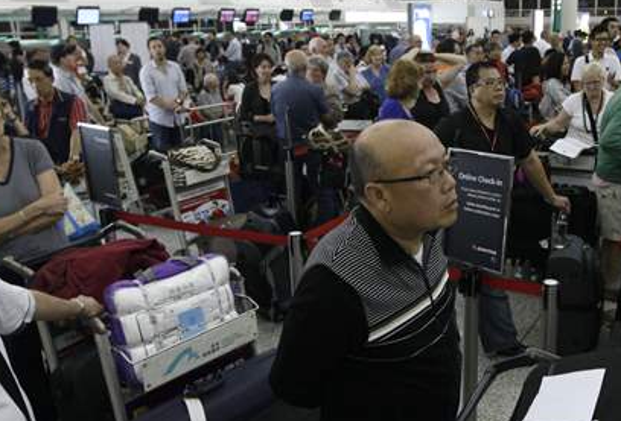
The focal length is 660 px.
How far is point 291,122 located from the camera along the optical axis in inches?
258

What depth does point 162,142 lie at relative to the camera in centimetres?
895

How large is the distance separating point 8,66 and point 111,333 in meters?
12.0

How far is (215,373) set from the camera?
303cm

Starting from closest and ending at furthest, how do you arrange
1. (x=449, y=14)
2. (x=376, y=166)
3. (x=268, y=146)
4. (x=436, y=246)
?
(x=376, y=166) < (x=436, y=246) < (x=268, y=146) < (x=449, y=14)

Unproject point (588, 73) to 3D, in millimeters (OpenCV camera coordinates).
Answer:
(2387, -1173, 5406)

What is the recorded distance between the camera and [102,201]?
5408mm

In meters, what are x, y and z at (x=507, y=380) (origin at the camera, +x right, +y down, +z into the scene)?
(1.26, 1.09, 3.99)

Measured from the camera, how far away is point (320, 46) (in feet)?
34.8

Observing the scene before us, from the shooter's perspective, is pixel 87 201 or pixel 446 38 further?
pixel 446 38

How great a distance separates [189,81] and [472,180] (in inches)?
519

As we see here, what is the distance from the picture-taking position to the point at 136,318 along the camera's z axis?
2.72m

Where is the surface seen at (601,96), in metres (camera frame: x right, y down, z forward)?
(2.56, -1.00, 5.49)

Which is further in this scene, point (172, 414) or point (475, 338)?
point (475, 338)

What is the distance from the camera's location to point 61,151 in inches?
249

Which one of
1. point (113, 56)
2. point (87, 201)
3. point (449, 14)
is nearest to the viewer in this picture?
point (87, 201)

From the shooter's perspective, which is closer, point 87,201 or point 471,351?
point 471,351

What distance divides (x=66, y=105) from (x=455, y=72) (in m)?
3.56

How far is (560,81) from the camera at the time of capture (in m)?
7.70

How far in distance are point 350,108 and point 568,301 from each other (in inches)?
216

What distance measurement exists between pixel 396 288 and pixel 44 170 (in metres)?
2.47

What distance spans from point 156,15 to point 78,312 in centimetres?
2104

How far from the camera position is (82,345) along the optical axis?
333 centimetres
